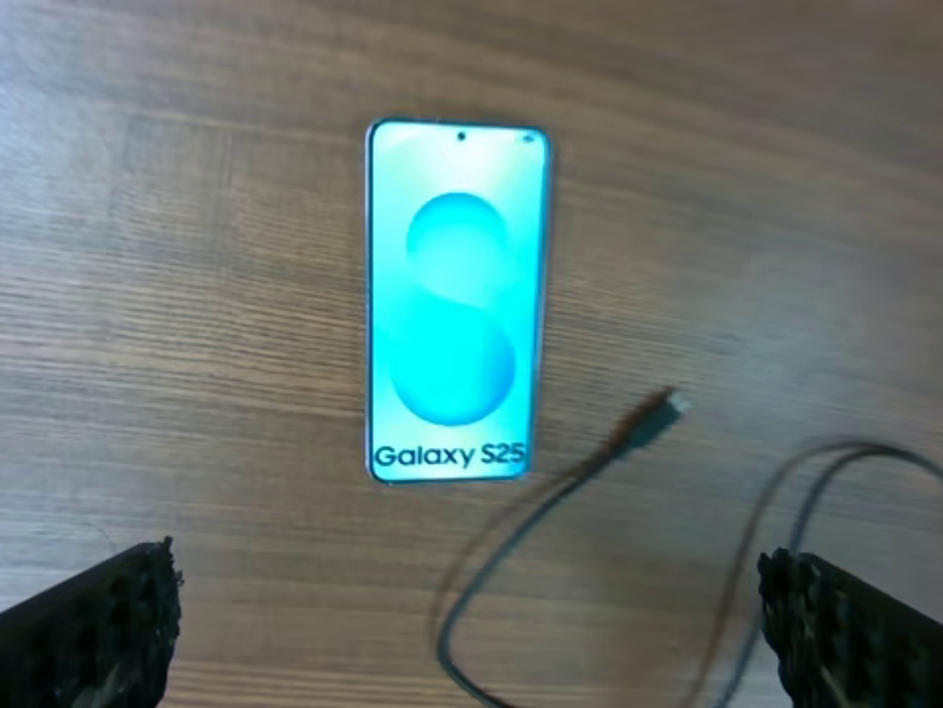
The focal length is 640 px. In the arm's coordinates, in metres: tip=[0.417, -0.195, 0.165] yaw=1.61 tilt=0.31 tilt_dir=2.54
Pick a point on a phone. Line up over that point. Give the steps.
Phone: pixel (458, 174)
Going straight down, the gripper lands at: (403, 355)
Error right in the picture ≈ 0.022 m
Error up in the picture ≈ 0.070 m
Picture right, in the arm's axes = (cos(yaw), sin(yaw)) = (cos(1.61), sin(1.61)) = (-0.039, 0.999)
Picture up, in the arm's axes = (-sin(yaw), cos(yaw)) = (-0.999, -0.039)
Move = error right × picture right + error up × picture up = 0.022 × (-0.039, 0.999) + 0.070 × (-0.999, -0.039) = (-0.071, 0.019) m
Target = tip + move = (0.417, -0.195) + (-0.071, 0.019) = (0.346, -0.176) m
Distance to move = √((-0.071)² + 0.019²) = 0.073 m
Lined up before the move (within 0.02 m)? 0.073 ≥ 0.02, so no
